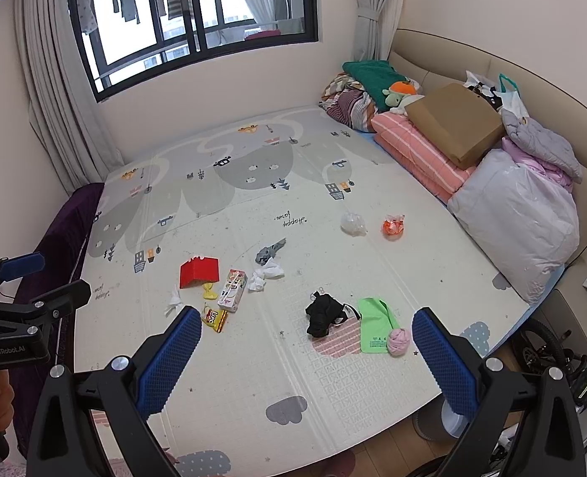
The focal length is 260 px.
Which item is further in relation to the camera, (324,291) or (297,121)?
(297,121)

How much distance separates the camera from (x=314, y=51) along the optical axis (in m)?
1.378

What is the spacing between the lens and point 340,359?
0.604 m

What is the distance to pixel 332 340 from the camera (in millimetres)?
641

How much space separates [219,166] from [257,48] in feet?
2.777

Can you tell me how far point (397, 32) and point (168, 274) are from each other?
6.533 feet

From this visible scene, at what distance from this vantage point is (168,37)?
1119 millimetres

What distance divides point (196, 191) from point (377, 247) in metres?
0.803

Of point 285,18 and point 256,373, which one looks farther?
point 285,18

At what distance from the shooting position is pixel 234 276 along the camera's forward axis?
74.9cm

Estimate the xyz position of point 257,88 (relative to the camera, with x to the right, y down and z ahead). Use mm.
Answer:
(-244, -974, 1474)

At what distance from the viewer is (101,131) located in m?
1.166

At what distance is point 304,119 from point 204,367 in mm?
1457

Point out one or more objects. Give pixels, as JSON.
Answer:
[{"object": "bicycle", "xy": [552, 343]}]

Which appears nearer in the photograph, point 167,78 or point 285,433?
point 285,433

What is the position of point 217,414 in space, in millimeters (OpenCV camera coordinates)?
(-197, 443, 523)

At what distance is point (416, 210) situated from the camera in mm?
917

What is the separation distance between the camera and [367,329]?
2.126 feet
